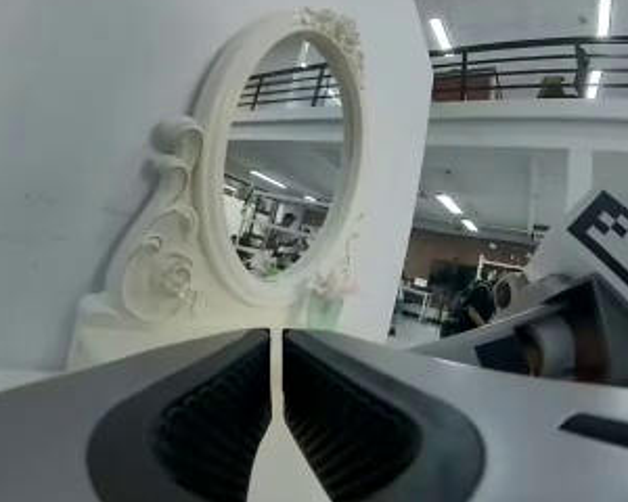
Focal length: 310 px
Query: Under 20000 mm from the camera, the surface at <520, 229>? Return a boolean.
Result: true
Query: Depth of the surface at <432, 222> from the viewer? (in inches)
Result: 292.0 in
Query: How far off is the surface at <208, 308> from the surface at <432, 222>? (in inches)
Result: 297.2 in
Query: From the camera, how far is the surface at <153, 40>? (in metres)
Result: 0.374 m
